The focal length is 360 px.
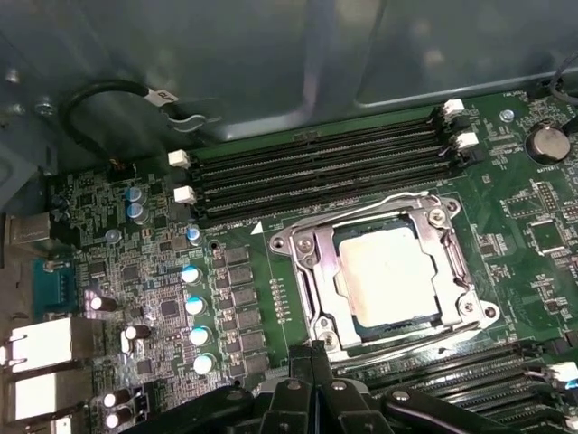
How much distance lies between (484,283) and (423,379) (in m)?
0.057

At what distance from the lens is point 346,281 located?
0.171 m

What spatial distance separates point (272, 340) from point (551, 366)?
0.123 metres

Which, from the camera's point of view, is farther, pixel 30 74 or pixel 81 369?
pixel 81 369

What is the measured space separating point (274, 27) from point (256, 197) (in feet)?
0.269

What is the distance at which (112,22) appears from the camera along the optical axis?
4.74 inches

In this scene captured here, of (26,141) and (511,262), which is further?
(511,262)

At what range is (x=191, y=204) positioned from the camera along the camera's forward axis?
6.87 inches

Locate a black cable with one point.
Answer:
[83,94]

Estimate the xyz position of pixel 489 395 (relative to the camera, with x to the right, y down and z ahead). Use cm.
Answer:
(9.1, 7.9, 16.0)

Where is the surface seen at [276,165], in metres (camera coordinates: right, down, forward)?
(-0.006, -0.029, 0.192)

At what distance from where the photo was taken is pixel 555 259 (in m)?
0.184

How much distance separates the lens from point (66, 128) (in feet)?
0.488

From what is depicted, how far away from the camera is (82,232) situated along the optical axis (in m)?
0.183

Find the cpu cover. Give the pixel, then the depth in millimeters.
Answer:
(312, 272), 174 millimeters

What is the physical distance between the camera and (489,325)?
17.2 centimetres

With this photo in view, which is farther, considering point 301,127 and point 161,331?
point 301,127

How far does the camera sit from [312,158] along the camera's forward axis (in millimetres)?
193
